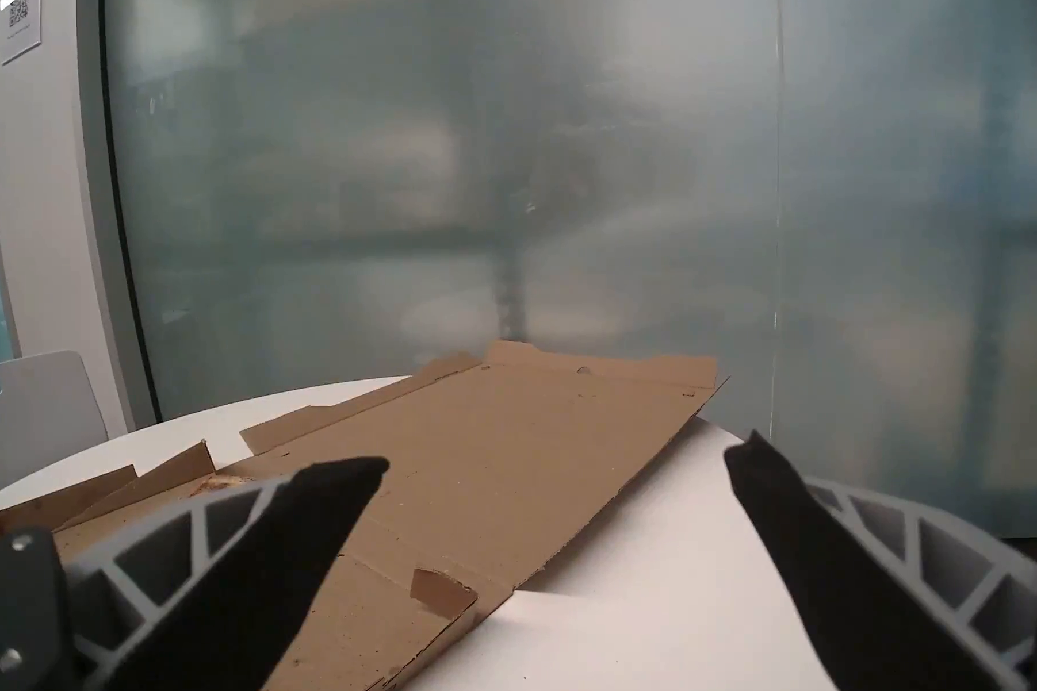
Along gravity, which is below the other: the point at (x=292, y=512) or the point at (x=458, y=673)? point at (x=458, y=673)
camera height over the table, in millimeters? 287
